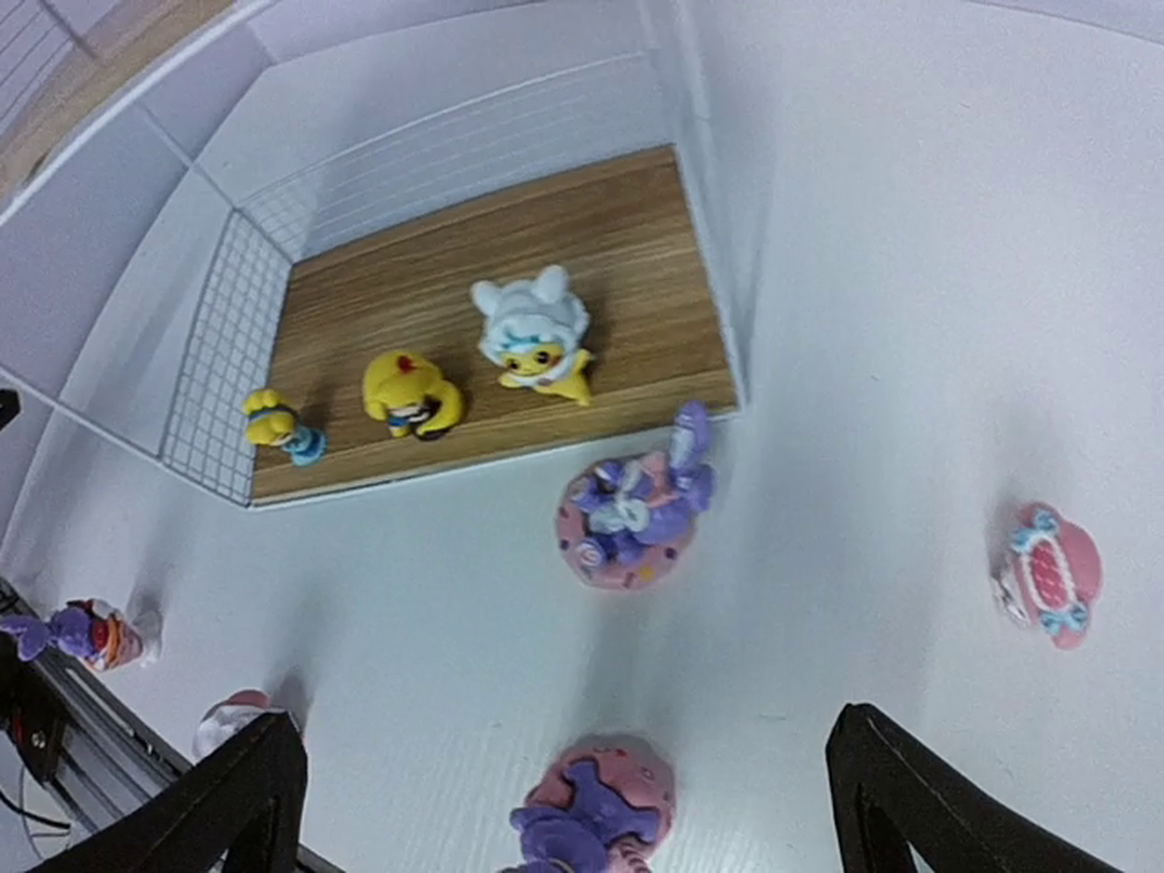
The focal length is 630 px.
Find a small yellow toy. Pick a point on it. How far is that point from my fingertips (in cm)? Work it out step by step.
Where the fingertips would meet: pixel (565, 756), depth ≈ 9.3 cm
Small yellow toy: pixel (410, 395), depth ≈ 28.4 cm
Ahead = object depth − fingertip depth = 28.4 − 9.3 = 19.1 cm
Right of the fingertips ≈ -7.3 cm
Down from the fingertips ≈ -7.2 cm
Straight-line distance = √(ahead² + right² + down²) = √(19.1² + (-7.3)² + (-7.2)²) = 21.7 cm
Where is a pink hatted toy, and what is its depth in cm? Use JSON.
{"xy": [1048, 581], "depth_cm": 17.7}
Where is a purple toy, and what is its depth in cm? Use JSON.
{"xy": [628, 513], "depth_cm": 25.0}
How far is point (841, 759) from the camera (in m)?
0.090
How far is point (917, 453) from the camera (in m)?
0.259
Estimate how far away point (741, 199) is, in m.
0.344
